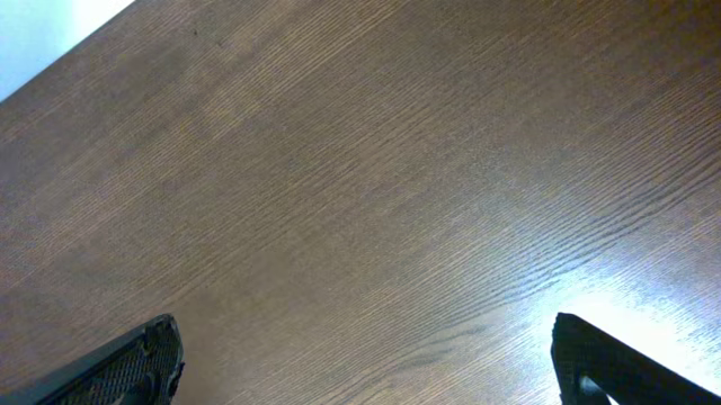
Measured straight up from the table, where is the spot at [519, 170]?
0.0 cm

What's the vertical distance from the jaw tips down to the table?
22.9 cm

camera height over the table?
32.2 cm

